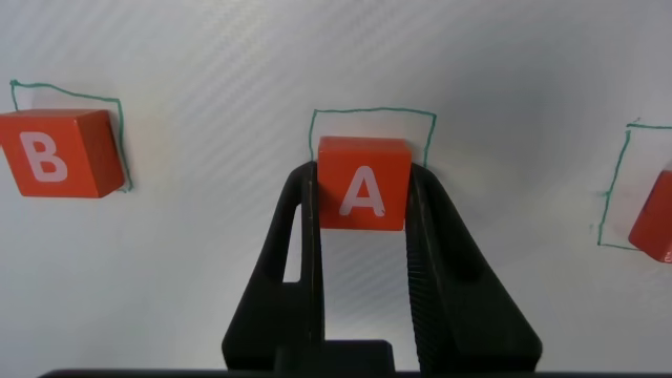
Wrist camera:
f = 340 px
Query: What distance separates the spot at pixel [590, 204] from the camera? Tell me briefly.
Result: Roughly 12.5 cm from the viewpoint.
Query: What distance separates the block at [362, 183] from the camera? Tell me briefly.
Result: Roughly 10.8 cm from the viewpoint.
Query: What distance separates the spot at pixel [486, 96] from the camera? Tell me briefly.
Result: Roughly 11.2 cm from the viewpoint.
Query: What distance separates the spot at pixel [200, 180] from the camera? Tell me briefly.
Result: Roughly 13.1 cm from the viewpoint.
